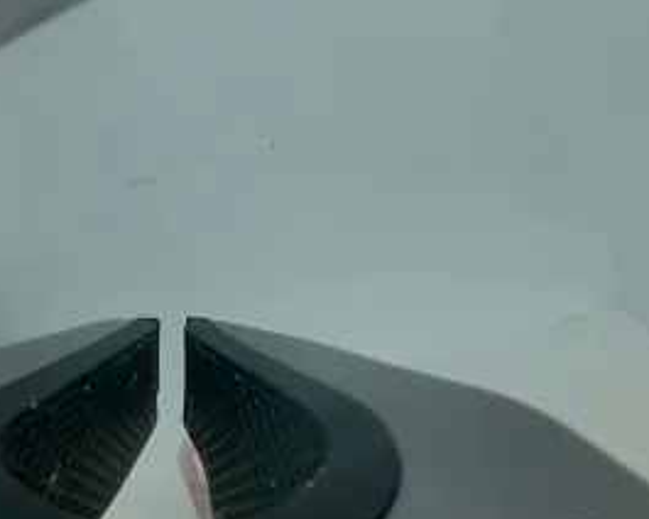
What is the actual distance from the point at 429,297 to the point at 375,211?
11.5cm

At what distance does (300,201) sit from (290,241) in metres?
0.047

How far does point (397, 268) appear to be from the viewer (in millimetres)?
444

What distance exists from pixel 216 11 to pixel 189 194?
0.239m

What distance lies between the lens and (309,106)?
405 millimetres

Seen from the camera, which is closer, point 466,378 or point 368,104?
point 368,104

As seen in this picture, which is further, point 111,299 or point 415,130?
point 111,299

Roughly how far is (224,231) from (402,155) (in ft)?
0.734

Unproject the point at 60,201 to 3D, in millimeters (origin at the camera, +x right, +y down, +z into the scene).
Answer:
(-374, -65, 438)

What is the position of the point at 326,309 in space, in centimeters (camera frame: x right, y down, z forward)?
(0.3, 5.8, 45.8)

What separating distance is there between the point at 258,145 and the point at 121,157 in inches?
7.46

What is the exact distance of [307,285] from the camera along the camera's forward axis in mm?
452

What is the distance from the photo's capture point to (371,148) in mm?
415

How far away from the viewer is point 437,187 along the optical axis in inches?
16.66

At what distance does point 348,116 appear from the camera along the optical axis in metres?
0.407

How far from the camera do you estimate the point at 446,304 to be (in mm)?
453

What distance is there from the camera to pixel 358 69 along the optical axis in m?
0.394

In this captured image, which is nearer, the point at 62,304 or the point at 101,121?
the point at 101,121

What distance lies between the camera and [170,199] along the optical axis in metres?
0.433

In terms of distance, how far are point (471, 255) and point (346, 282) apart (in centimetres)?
14.1

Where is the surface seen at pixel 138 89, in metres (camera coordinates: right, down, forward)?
(-0.232, -0.216, 0.399)
